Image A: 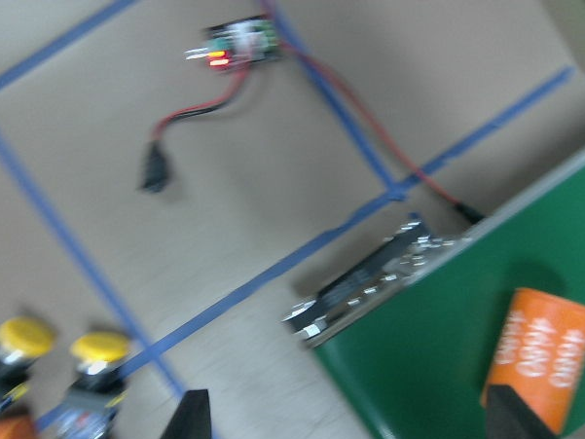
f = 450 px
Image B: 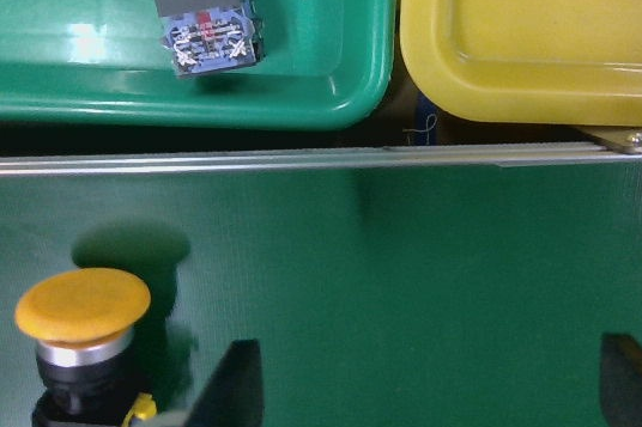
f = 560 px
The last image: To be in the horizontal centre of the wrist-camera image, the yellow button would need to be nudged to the right.
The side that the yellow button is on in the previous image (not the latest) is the left.
